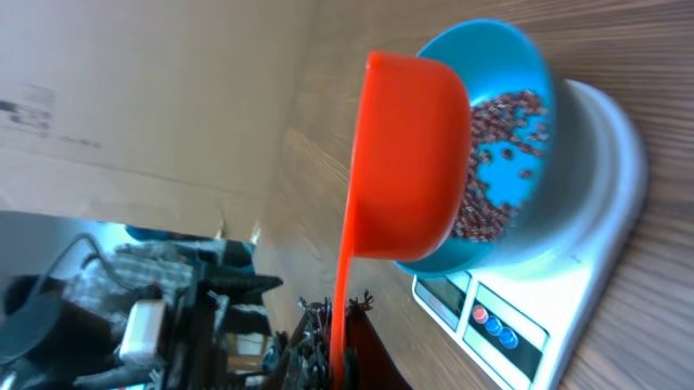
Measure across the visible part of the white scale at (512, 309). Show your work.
Real size ~ 19.9 cm
Edge pixels: (469, 355), (635, 130)
Size in pixels = sqrt((635 - 469)**2 + (355 - 130)**2) = 280 px
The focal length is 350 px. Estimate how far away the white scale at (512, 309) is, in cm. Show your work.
Depth = focal length * real size / size in pixels = 350 * 19.9 / 280 = 24.9 cm
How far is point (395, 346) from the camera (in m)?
0.393
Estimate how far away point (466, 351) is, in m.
0.289
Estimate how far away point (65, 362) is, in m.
0.290
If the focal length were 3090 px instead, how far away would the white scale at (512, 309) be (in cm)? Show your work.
Depth = focal length * real size / size in pixels = 3090 * 19.9 / 280 = 219.6 cm
